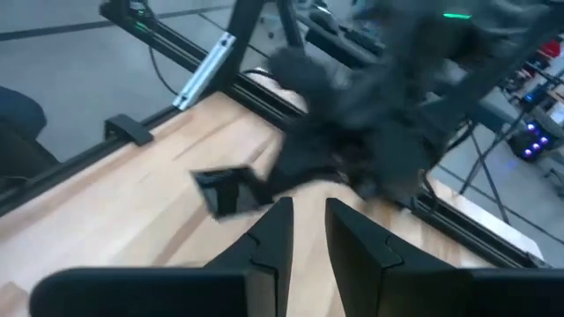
<question>distance from camera to the spot at (241, 229)?
[A] 111cm [B] 52cm [C] 76cm [D] 36cm</question>
<answer>D</answer>
<question>Depth estimate for the spot at (92, 231), please.
[A] 13cm [B] 28cm</question>
<answer>B</answer>
<question>From where this photo was taken, how far away is the spot at (493, 205)?
[A] 594cm [B] 137cm [C] 66cm [D] 285cm</question>
<answer>D</answer>
